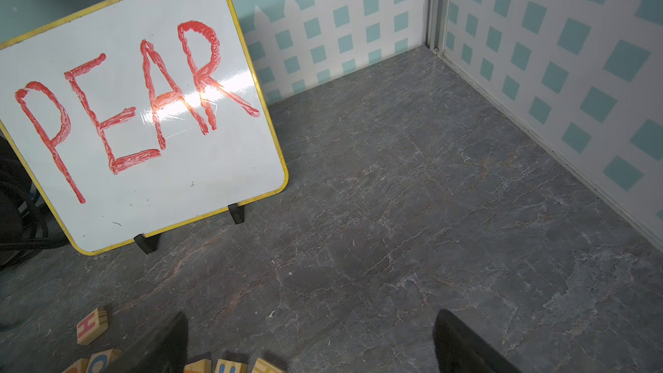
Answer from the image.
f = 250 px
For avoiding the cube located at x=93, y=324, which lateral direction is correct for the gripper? Right.
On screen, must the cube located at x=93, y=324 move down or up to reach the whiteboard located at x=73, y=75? Up.
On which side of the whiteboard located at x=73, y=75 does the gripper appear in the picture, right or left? Right.
